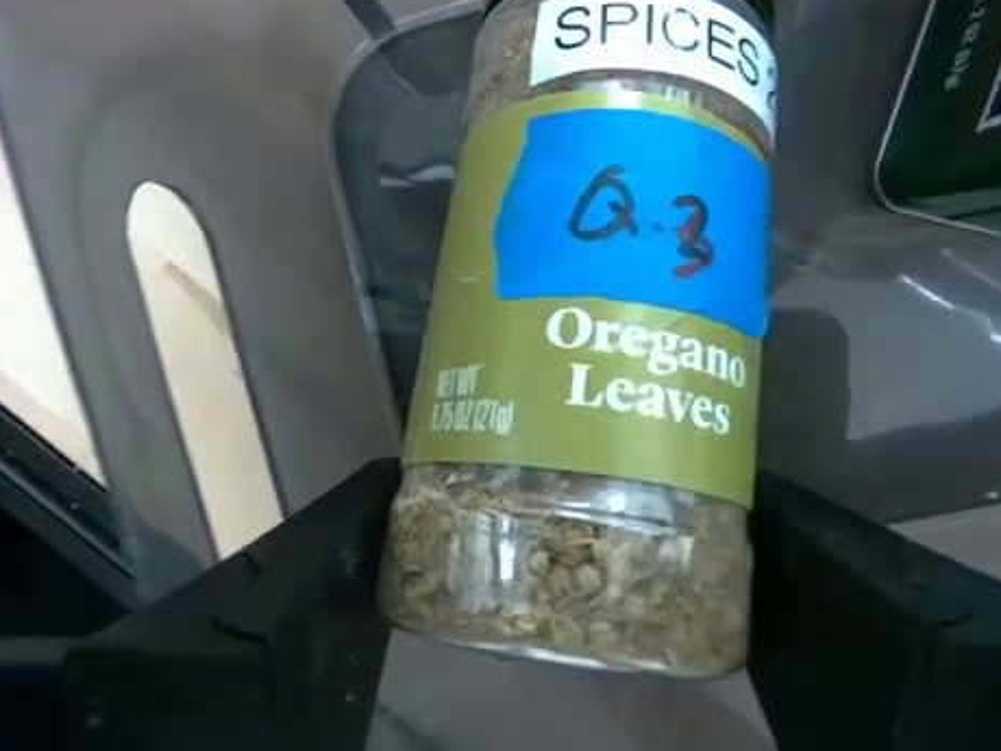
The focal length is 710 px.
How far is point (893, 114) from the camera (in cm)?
13.6
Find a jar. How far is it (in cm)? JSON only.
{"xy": [569, 556], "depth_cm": 7.4}
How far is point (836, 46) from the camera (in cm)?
13.5
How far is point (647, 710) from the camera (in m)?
0.163
